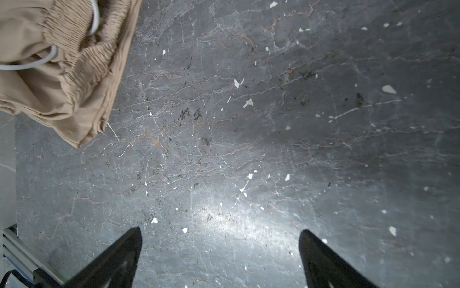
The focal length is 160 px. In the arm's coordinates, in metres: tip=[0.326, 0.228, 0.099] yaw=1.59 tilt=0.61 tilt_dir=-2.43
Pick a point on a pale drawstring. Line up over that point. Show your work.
Pale drawstring: pixel (34, 64)
Spot straight below the gripper: (253, 192)
Error right in the image ≈ -0.317 m
Error up in the image ≈ 0.163 m
Image right, in the arm's axes = (cos(yaw), sin(yaw)) = (cos(1.59), sin(1.59)) = (-0.019, 1.000)
Image up, in the arm's axes = (-sin(yaw), cos(yaw)) = (-1.000, -0.019)
Move = error right × image right + error up × image up = -0.317 × (-0.019, 1.000) + 0.163 × (-1.000, -0.019) = (-0.157, -0.320) m
New position = tip + move = (0.326, 0.228) + (-0.157, -0.320) = (0.169, -0.092) m
Length of the move = √((-0.157)² + (-0.320)²) = 0.356 m
Lined up before moving (within 0.02 m)? 0.356 ≥ 0.02, so no
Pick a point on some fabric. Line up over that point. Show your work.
Fabric: pixel (64, 92)
Spot straight below the gripper: (253, 192)
Error right in the image ≈ -0.277 m
Error up in the image ≈ 0.123 m
Image right, in the arm's axes = (cos(yaw), sin(yaw)) = (cos(1.59), sin(1.59)) = (-0.019, 1.000)
Image up, in the arm's axes = (-sin(yaw), cos(yaw)) = (-1.000, -0.019)
Move = error right × image right + error up × image up = -0.277 × (-0.019, 1.000) + 0.123 × (-1.000, -0.019) = (-0.118, -0.279) m
New position = tip + move = (0.326, 0.228) + (-0.118, -0.279) = (0.208, -0.051) m
Length of the move = √((-0.118)² + (-0.279)²) = 0.303 m
Lined up before moving (within 0.02 m)? 0.303 ≥ 0.02, so no
